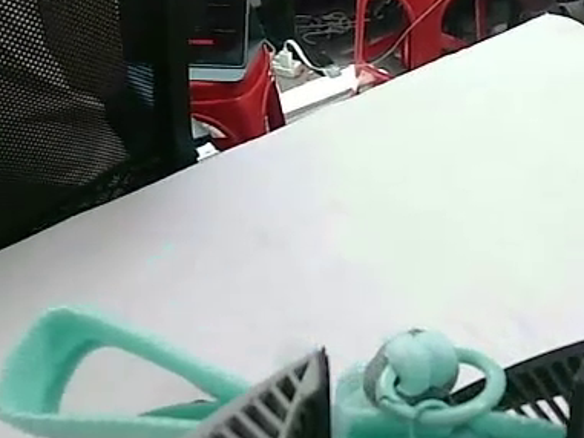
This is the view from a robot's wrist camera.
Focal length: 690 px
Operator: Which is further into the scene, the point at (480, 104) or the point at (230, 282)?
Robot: The point at (480, 104)
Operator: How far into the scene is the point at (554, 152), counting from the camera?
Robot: 19.4 inches
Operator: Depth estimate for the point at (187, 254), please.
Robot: 19.0 inches
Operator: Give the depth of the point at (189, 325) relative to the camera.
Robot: 17.0 inches
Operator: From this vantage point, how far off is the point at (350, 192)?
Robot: 19.8 inches
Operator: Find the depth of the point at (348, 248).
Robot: 17.9 inches
